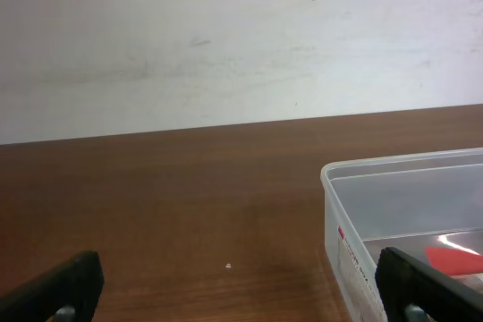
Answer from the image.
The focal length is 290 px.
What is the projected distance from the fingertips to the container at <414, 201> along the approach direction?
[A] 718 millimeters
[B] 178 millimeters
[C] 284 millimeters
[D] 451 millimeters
B
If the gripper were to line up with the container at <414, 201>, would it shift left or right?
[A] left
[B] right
B
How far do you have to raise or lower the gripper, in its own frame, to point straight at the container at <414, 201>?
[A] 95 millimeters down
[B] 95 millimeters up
A
